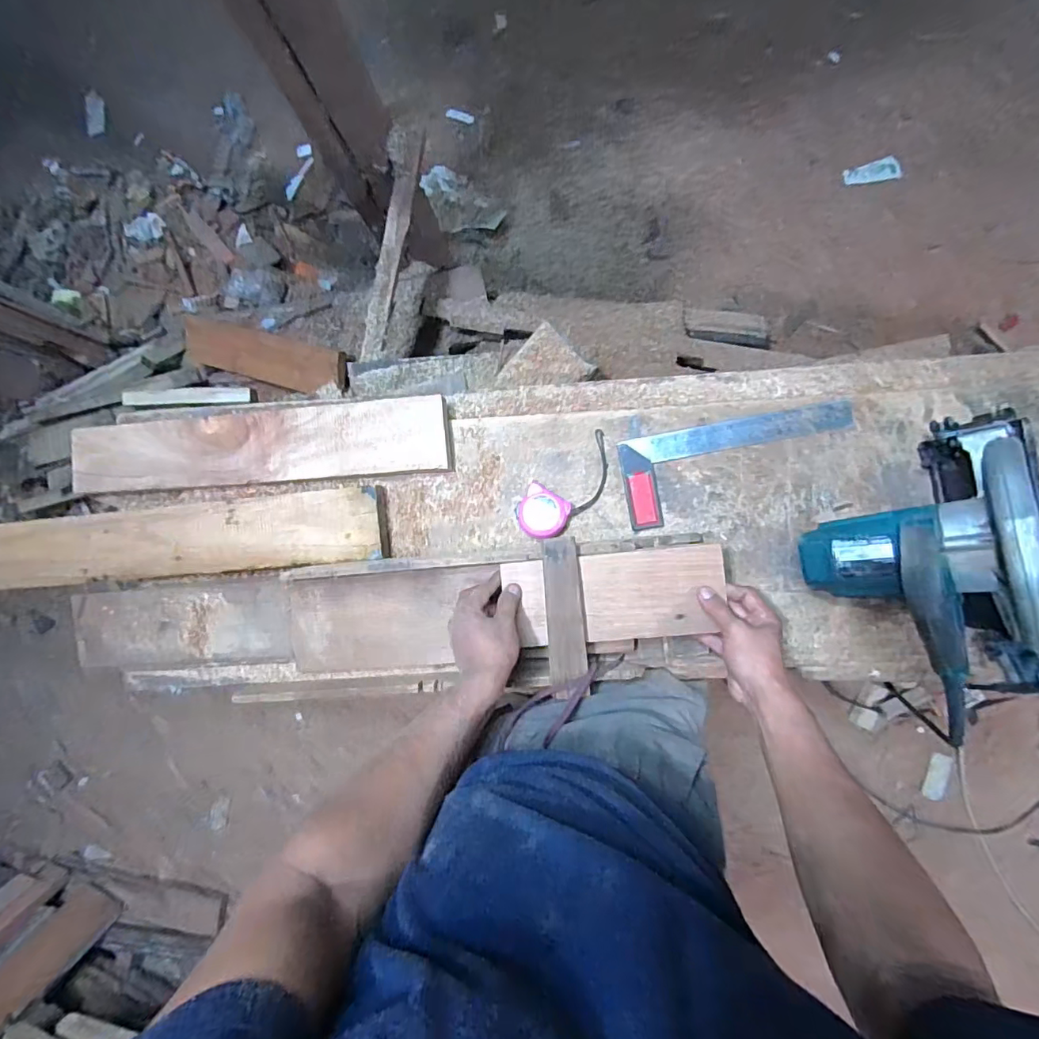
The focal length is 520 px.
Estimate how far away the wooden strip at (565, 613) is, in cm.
62.0
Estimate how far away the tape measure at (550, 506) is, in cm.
71.4
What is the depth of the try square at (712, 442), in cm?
69.0
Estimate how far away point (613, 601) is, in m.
0.629
